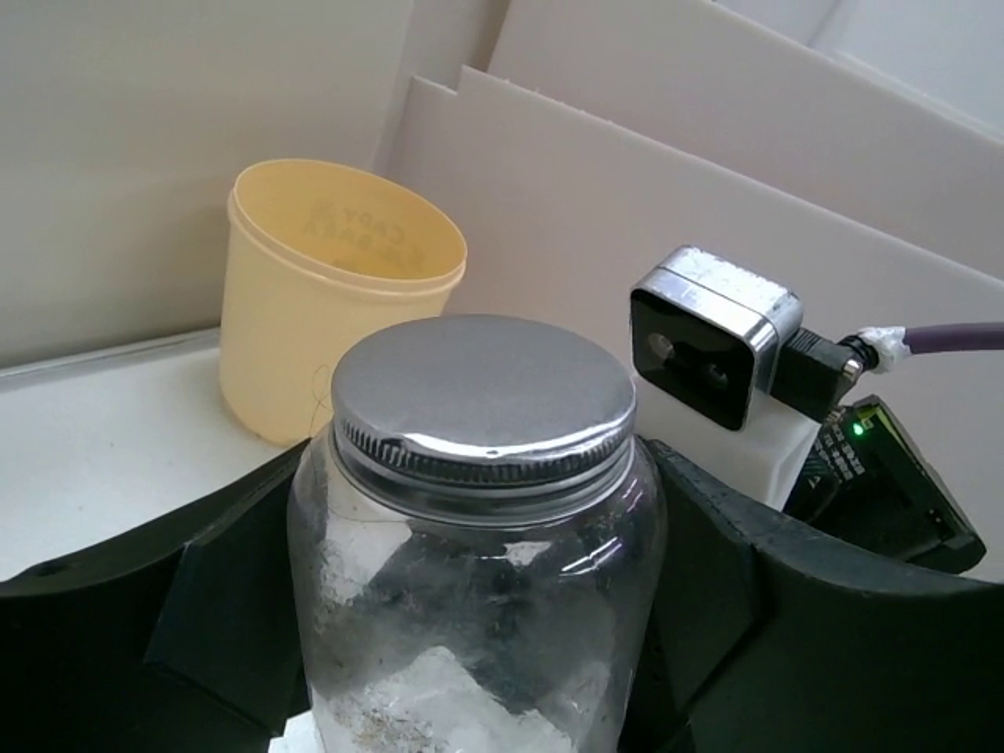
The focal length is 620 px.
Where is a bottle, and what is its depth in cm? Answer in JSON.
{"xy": [479, 513], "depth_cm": 9.6}
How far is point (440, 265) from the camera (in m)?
0.679
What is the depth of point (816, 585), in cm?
6.2
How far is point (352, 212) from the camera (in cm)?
71.7
